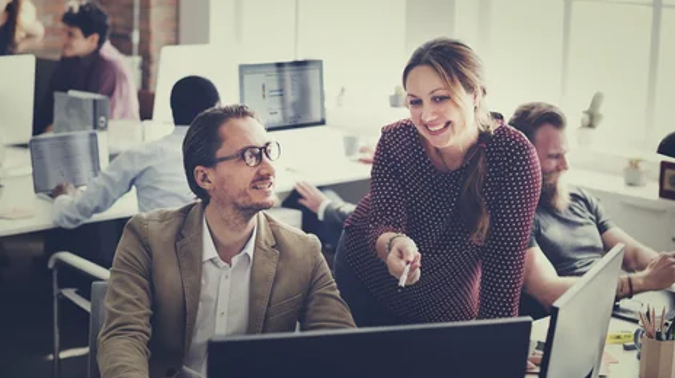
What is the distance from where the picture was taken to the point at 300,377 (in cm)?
170

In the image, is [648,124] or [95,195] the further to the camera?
[648,124]

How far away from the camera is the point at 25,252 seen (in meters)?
6.32

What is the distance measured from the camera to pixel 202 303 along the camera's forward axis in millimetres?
2592

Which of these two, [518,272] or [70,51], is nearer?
[518,272]

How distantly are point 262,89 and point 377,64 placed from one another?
1.34 m

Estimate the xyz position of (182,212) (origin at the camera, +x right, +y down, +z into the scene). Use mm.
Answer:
(-350, 54, 2623)

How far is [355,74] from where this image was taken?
6.47 m

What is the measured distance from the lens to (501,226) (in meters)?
2.96

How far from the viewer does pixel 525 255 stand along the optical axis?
307 cm

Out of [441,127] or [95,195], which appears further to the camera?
[95,195]

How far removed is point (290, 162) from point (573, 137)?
51.8 inches

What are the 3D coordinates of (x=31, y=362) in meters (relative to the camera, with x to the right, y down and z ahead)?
(-1.25, 0.71, 4.72)

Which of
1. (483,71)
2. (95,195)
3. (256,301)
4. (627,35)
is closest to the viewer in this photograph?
(256,301)

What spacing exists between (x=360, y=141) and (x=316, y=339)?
4.04 m

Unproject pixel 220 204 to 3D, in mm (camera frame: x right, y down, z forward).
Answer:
(-266, 35, 2635)

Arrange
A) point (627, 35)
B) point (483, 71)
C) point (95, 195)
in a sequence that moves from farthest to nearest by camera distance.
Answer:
point (627, 35)
point (95, 195)
point (483, 71)

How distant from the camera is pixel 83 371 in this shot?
4660mm

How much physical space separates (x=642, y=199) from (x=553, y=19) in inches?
43.3

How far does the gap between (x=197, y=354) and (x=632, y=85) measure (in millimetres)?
3105

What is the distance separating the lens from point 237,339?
1.65 meters

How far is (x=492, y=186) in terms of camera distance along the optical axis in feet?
9.77

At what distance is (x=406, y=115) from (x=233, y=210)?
3422 mm
